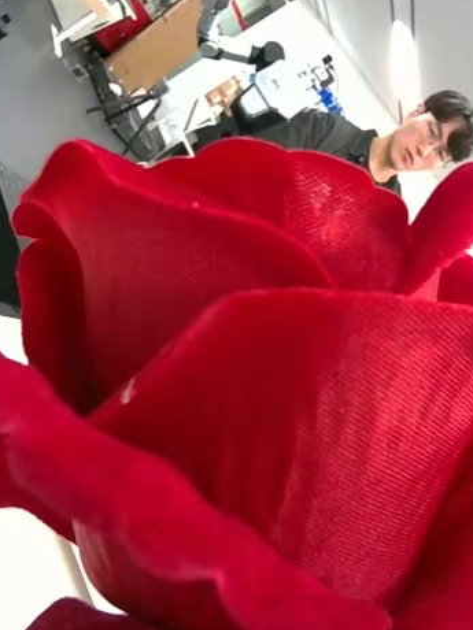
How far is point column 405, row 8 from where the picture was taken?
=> Roughly 181.3 inches.
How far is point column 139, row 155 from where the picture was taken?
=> Roughly 205.6 inches.
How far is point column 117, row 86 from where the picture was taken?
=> Roughly 223.8 inches.
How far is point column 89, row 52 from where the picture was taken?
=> Roughly 222.4 inches.
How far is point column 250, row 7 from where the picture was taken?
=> Roughly 249.2 inches.
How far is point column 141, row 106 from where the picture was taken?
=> Roughly 224.4 inches.
